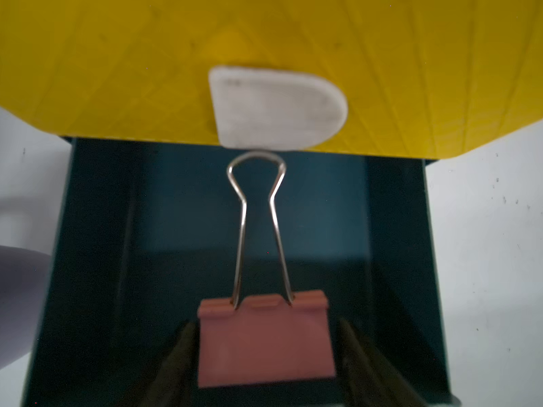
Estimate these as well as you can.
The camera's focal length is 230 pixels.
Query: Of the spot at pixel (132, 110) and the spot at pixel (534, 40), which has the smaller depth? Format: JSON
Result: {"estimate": "spot at pixel (534, 40)"}
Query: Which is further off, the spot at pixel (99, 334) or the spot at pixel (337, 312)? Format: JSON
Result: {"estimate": "spot at pixel (337, 312)"}
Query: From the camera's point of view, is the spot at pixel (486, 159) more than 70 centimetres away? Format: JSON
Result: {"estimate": false}
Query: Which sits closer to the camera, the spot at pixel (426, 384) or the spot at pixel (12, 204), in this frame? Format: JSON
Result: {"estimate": "spot at pixel (426, 384)"}
